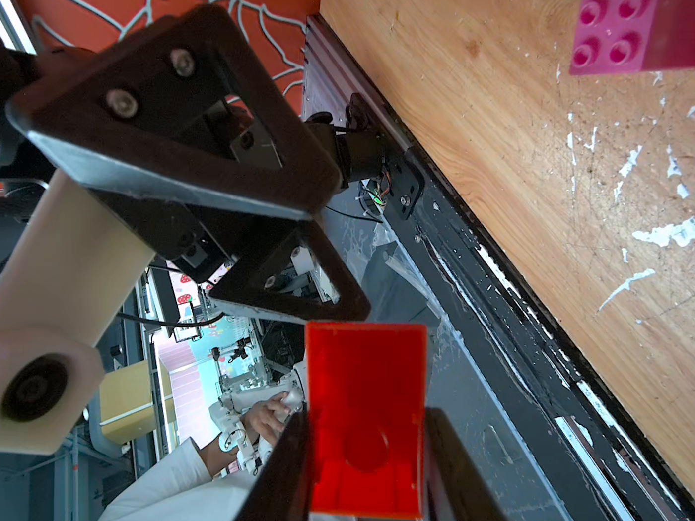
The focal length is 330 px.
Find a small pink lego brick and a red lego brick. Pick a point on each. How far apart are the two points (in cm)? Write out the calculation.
Small pink lego brick: pixel (643, 26), depth ≈ 14.1 cm
Red lego brick: pixel (365, 360), depth ≈ 9.0 cm
Gap across the image ≈ 16.5 cm
Depth gap = 14.1 - 9.0 = 5.1 cm
Total distance = √(gap across the image² + depth gap²) = √(16.5² + 5.1²) = 17.3 cm
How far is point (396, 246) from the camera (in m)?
0.510
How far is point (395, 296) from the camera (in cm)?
54.4
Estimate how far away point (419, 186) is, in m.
0.422
